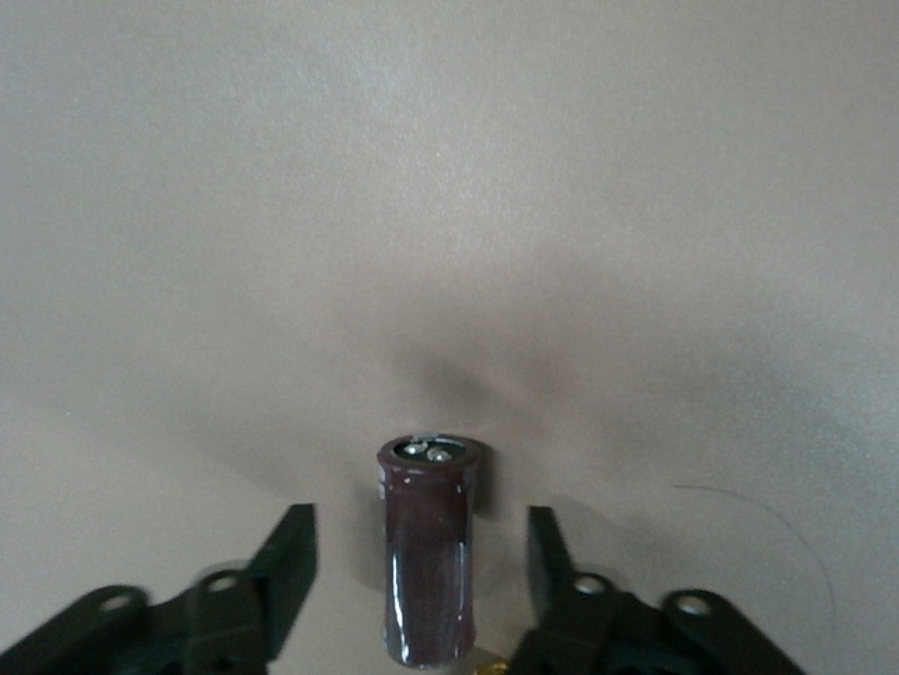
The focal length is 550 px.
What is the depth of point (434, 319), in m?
0.165
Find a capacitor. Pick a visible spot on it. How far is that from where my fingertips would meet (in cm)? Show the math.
Where the fingertips would meet: at (419, 549), depth ≈ 16.4 cm
Capacitor: at (429, 591), depth ≈ 14.9 cm
Forward = object depth − fingertip depth = 14.9 − 16.4 = -1.5 cm
Right of the fingertips ≈ 0.4 cm
Down from the fingertips ≈ 0.6 cm
Straight-line distance = √(forward² + right² + down²) = √((-1.5)² + 0.4² + 0.6²) = 1.7 cm
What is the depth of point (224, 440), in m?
0.183
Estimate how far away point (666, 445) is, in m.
0.160
